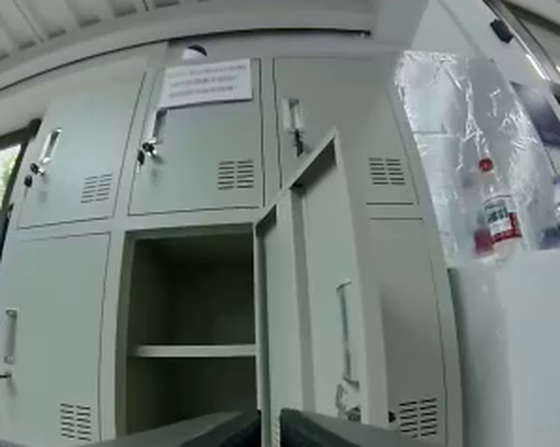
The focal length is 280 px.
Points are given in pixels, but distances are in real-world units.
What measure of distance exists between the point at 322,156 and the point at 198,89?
467 millimetres

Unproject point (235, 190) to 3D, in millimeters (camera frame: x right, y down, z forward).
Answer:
(-81, -62, 523)

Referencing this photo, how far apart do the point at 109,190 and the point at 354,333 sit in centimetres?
53.1

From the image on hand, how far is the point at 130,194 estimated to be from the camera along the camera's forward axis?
520 millimetres

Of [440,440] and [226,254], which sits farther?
[226,254]

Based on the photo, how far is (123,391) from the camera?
0.388m

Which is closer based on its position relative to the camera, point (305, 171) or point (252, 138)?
point (305, 171)

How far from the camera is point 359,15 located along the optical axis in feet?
4.518

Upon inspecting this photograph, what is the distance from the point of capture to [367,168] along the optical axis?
0.550 metres

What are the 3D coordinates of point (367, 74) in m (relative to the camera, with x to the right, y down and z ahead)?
(0.215, -0.372, 0.668)

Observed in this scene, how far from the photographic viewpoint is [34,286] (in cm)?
43.7

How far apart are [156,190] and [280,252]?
29.7cm

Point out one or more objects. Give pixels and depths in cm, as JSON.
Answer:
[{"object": "door", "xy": [312, 290], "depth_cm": 31.3}]

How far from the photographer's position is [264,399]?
0.375m

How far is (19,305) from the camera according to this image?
420 millimetres

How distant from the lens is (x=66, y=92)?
66.0 centimetres

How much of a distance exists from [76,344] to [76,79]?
1.706 m

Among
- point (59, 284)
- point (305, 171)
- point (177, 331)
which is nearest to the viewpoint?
point (305, 171)
